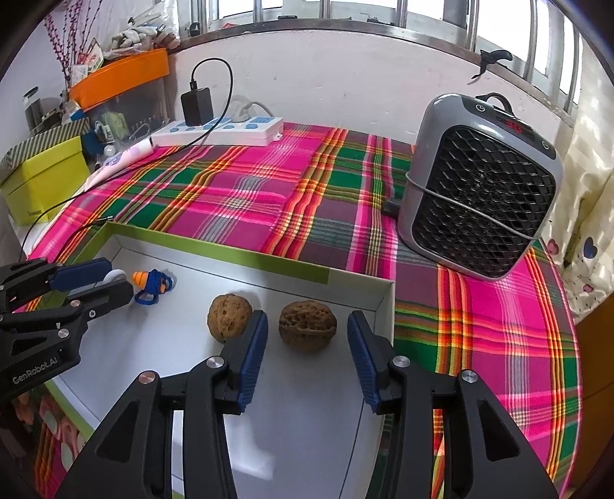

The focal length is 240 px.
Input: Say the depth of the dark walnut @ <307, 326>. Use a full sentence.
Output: In camera coordinates, the dark walnut @ <307, 326> has a depth of 12.0 cm.
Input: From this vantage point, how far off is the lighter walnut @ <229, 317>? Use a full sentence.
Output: In this image, the depth of the lighter walnut @ <229, 317> is roughly 12.5 cm.
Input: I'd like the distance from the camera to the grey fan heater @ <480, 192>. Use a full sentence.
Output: The z-distance from the camera to the grey fan heater @ <480, 192> is 11.8 cm.
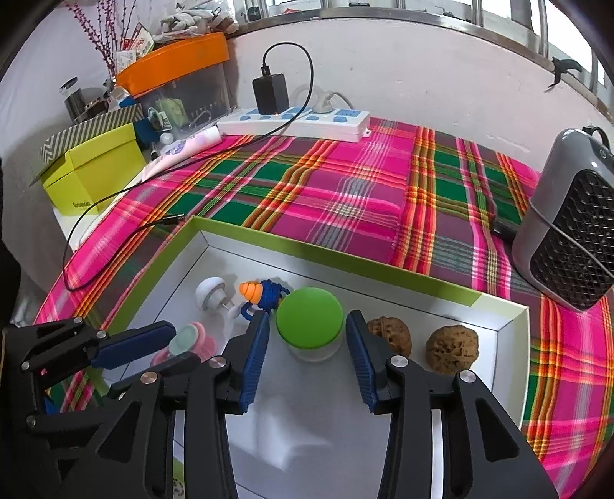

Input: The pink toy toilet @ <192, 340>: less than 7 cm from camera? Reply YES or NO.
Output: NO
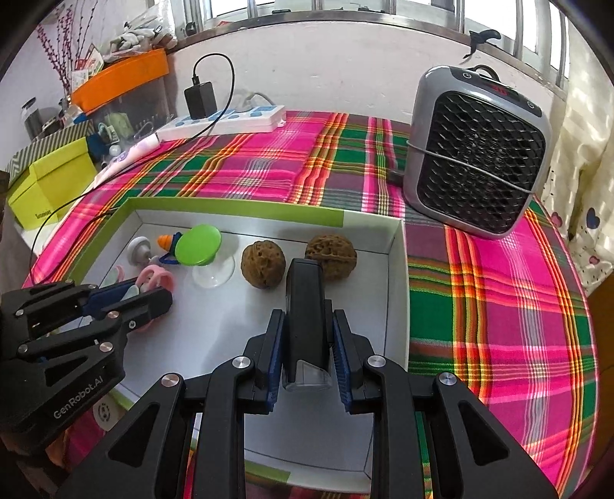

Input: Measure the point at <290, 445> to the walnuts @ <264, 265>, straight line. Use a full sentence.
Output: The vector from the point at <290, 445> to the walnuts @ <264, 265> has a length of 10.3 cm.
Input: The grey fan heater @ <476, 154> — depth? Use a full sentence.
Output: The camera sees the grey fan heater @ <476, 154> at a depth of 12.3 cm.
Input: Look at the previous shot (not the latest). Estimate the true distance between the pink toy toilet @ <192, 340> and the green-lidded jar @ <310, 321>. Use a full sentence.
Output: The green-lidded jar @ <310, 321> lies at a distance from the pink toy toilet @ <192, 340> of about 7.0 cm.
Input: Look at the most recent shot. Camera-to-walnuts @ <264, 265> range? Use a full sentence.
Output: The picture puts the walnuts @ <264, 265> at a depth of 13.8 cm.
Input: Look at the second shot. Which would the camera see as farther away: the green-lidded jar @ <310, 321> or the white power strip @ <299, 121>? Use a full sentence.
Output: Of the green-lidded jar @ <310, 321> and the white power strip @ <299, 121>, the camera is farther from the white power strip.
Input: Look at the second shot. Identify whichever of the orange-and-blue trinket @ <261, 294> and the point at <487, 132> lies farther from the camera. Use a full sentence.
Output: In terms of distance to the camera, between the orange-and-blue trinket @ <261, 294> and the point at <487, 132> the larger belongs to the point at <487, 132>.
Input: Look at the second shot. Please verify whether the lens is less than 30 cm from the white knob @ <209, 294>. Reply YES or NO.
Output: YES
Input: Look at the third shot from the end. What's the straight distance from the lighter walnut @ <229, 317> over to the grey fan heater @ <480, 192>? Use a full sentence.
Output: The lighter walnut @ <229, 317> and the grey fan heater @ <480, 192> sit about 17.3 cm from each other.
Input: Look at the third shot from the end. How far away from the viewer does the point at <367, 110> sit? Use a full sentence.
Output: The point at <367, 110> has a depth from the camera of 38.0 cm.
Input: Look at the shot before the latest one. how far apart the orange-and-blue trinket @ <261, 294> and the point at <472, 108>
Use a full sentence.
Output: The Euclidean distance from the orange-and-blue trinket @ <261, 294> to the point at <472, 108> measures 45.2 cm.
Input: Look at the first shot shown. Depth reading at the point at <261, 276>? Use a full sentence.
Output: From the lens, the point at <261, 276> is about 15.1 cm away.
